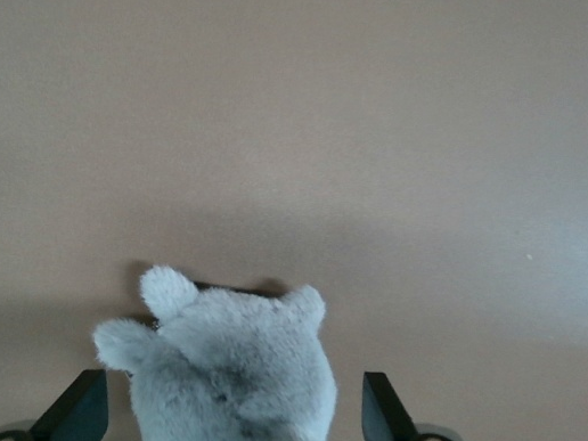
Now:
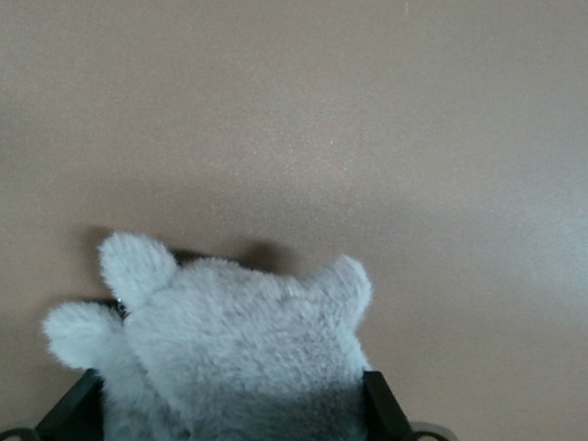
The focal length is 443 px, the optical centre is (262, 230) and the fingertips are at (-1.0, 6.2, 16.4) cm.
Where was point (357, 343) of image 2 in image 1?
[319, 344]
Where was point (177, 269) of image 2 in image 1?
[199, 292]
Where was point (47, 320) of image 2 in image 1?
[96, 334]
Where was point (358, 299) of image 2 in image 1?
[318, 312]
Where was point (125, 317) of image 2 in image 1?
[158, 328]
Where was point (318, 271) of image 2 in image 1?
[291, 294]
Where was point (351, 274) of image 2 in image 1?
[312, 296]
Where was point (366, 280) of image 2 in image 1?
[321, 301]
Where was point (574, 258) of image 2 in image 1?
[508, 284]
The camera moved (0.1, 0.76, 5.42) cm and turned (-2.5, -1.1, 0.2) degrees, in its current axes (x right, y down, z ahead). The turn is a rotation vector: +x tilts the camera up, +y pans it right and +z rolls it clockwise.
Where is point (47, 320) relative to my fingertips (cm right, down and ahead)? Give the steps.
In image 1: (96, 334)
Lens distortion: small
With the camera's turn undone = (96, 334) rotated by (2.5, 1.1, -0.2) degrees = (107, 314)
Disparity in x = 107 − 47 = 60 px
Pixels from centre = 107 − 262 = -155 px
Depth = (focal length × move right − pixels from centre × move ahead) / disparity = (443 × 0.1 − (-155) × 5.42) / 60 = (44.3 − (-840.1)) / 60 = 884.4 / 60 = 14.7 cm
Right of the camera = (x − centre x) × depth / focal length = (47 − 262) × 14.7 / 443 = -7.1 cm
Down from the camera = (y − centre y) × depth / focal length = (320 − 230) × 14.7 / 443 = 3.0 cm
From the fingertips = (right, down, depth) − fingertips = (-7.1, 3.0, 14.7) − (-1.0, 6.2, 16.4) = (-6.1, -3.2, -1.7) cm
Between the fingers? no
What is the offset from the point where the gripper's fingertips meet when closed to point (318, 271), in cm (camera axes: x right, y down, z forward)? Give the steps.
In image 1: (291, 294)
Lens distortion: small, but the shift is too small to rely on once the turn is undone
Depth by eye ≈ 14.9 cm
Right of the camera = (x − centre x) × depth / focal length = (318 − 262) × 14.9 / 443 = 1.9 cm
Down from the camera = (y − centre y) × depth / focal length = (271 − 230) × 14.9 / 443 = 1.4 cm
From the fingertips = (right, down, depth) − fingertips = (1.9, 1.4, 14.9) − (-1.0, 6.2, 16.4) = (2.9, -4.8, -1.5) cm
Between the fingers? no
